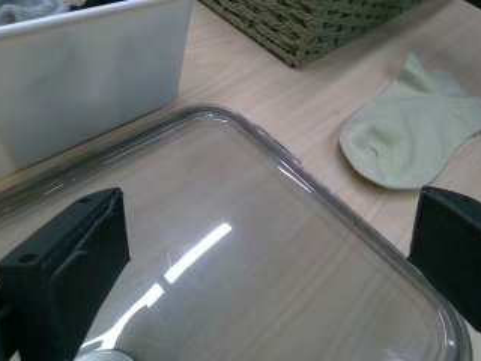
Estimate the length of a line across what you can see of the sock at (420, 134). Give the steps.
Real size: about 7.3 cm
Opposite edges: (379, 96), (447, 159)
Size in pixels = sqrt((447 - 379)^2 + (159 - 96)^2) = 93 px
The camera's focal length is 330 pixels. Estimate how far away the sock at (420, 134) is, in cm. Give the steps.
Depth = focal length * real size / size in pixels = 330 * 7.3 / 93 = 25.9 cm
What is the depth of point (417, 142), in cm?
24.6
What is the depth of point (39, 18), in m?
0.12
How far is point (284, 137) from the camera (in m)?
0.22
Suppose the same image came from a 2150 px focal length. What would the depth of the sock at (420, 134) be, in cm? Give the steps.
Depth = focal length * real size / size in pixels = 2150 * 7.3 / 93 = 168.8 cm
